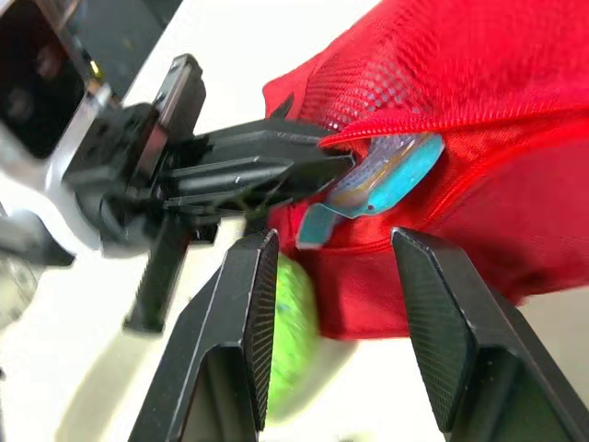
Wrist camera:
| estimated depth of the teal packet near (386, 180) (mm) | 119 |
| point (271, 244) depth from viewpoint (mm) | 84 |
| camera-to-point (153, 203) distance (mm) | 130 |
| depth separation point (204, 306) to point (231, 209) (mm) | 66 |
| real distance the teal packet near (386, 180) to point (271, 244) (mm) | 53 |
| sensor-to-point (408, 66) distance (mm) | 110 |
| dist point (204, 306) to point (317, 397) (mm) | 132 |
